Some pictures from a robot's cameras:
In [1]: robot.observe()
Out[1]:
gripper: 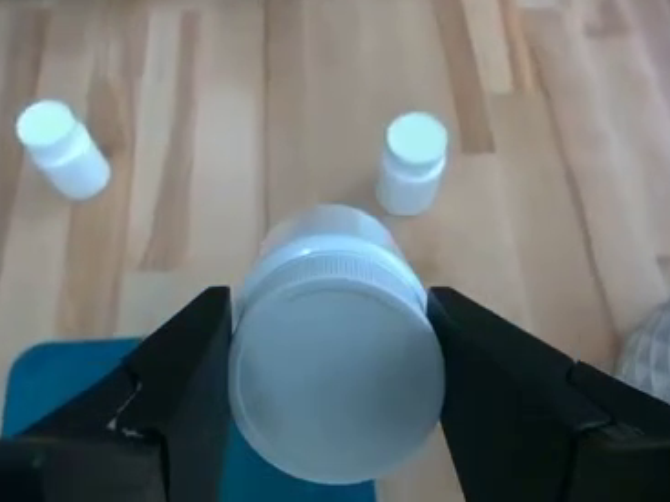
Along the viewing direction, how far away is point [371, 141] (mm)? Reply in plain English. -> It's about 442 mm away.
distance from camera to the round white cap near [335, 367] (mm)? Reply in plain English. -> The round white cap near [335, 367] sits about 97 mm away.
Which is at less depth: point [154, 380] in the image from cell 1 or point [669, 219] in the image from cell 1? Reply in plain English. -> Point [154, 380] in the image from cell 1 is the nearer one.
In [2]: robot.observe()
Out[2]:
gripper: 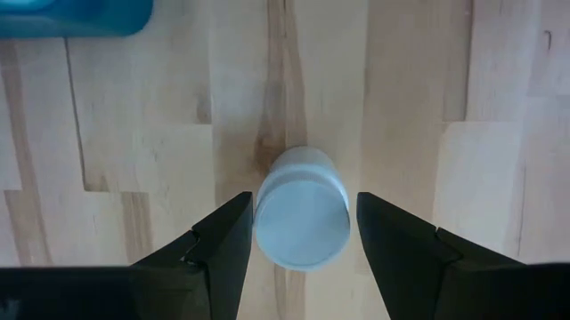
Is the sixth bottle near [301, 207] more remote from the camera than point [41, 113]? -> No
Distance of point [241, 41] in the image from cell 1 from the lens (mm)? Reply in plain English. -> 480 mm.
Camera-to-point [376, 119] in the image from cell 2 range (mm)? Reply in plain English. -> It's about 167 mm away.
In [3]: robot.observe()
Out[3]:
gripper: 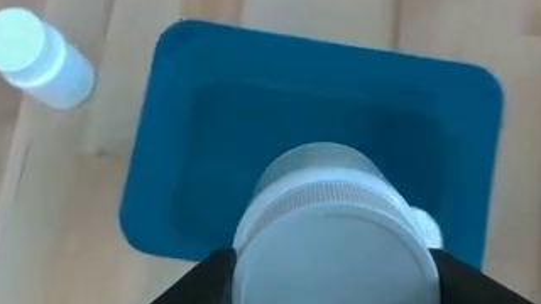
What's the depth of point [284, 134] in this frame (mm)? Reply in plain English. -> It's roughly 357 mm from the lens.
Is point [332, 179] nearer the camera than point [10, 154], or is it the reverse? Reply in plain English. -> Point [332, 179] sits closer.
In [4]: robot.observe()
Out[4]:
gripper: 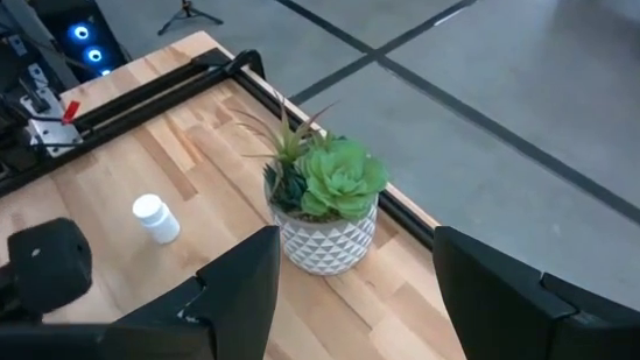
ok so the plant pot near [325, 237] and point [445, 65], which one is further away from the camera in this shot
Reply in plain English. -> The farther one is point [445, 65].
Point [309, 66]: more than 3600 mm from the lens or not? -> No
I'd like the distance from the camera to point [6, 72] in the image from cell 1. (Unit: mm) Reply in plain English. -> 467 mm or so.
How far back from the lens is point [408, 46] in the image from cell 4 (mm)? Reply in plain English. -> Maybe 2224 mm.
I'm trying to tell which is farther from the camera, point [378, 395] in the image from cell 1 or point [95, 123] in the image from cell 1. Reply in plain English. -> The farther one is point [95, 123] in the image from cell 1.
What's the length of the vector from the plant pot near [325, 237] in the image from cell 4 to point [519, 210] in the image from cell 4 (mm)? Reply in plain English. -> 1352 mm
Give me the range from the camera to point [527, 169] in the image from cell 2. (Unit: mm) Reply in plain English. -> 166 mm.
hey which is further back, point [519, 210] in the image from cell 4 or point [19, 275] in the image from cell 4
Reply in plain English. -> That would be point [519, 210] in the image from cell 4.
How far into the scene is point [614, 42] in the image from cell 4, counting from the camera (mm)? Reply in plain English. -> 2107 mm, roughly.
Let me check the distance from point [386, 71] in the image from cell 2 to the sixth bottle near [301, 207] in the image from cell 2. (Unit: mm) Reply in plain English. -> Best guess: 103 mm.
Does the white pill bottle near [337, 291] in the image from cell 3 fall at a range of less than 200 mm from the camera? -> Yes
